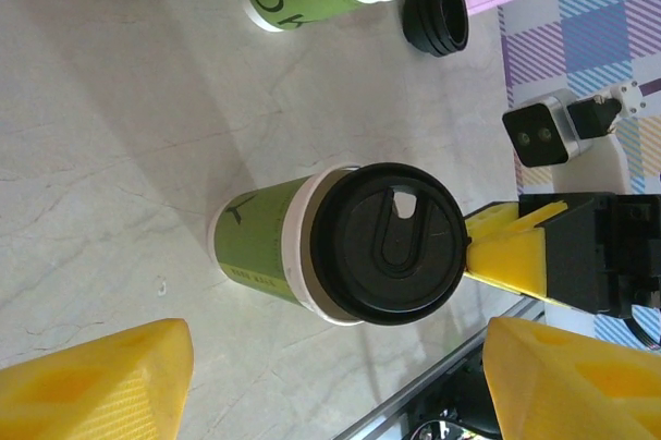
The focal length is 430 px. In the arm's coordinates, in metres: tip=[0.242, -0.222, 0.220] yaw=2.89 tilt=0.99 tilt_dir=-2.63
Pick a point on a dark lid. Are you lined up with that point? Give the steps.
Dark lid: at (389, 268)
Going straight down, the gripper lands at: (59, 289)
Offset right in the image ~ 0.113 m
Offset up in the image ~ 0.010 m
Image right, in the arm's axes = (cos(yaw), sin(yaw)) = (cos(2.89), sin(2.89)) = (-0.969, 0.249)
Image up, in the arm's axes = (-sin(yaw), cos(yaw)) = (-0.249, -0.969)
Move = offset right * image right + offset up * image up = 0.113 * (-0.969, 0.249) + 0.010 * (-0.249, -0.969) = (-0.112, 0.018) m
Target = tip + move = (0.242, -0.222) + (-0.112, 0.018) = (0.130, -0.204) m
Length of the move = sqrt((-0.112)**2 + 0.018**2) = 0.113 m
Lined up (within 0.02 m)? 0.113 >= 0.02, so no
